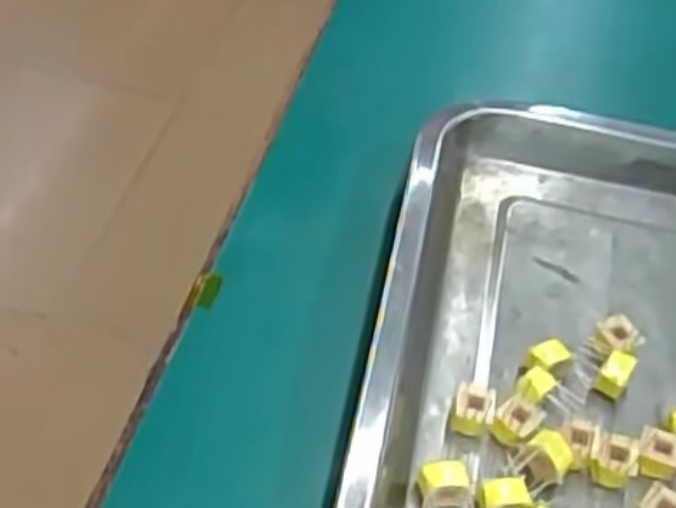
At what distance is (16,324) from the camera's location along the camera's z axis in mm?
1241

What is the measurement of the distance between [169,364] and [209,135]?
142.1 centimetres

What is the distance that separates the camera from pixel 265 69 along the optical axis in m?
1.726

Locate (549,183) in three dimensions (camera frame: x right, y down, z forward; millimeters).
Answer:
(96, -32, 445)

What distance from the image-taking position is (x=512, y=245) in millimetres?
417

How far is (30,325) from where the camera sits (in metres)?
1.244

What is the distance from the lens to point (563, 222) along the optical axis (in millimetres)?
429

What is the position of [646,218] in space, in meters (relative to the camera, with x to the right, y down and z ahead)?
(0.137, -0.016, 0.434)

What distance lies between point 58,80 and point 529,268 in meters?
1.612

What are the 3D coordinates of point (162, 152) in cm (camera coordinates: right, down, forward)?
(-32.9, -19.0, 177.5)

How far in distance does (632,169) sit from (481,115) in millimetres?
72

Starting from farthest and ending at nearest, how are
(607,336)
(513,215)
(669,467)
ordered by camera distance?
(513,215) → (607,336) → (669,467)

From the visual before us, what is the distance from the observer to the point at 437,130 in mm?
430

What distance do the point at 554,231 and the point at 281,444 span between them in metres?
0.166

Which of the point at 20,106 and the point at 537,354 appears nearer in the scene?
the point at 537,354

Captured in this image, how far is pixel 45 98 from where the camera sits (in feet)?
5.998

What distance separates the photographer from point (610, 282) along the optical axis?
0.410m

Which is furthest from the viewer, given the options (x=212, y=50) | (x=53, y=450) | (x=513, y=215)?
(x=212, y=50)

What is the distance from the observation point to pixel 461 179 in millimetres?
435

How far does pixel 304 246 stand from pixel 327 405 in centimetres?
9.1

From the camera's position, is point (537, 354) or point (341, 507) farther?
point (537, 354)

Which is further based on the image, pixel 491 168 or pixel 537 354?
pixel 491 168
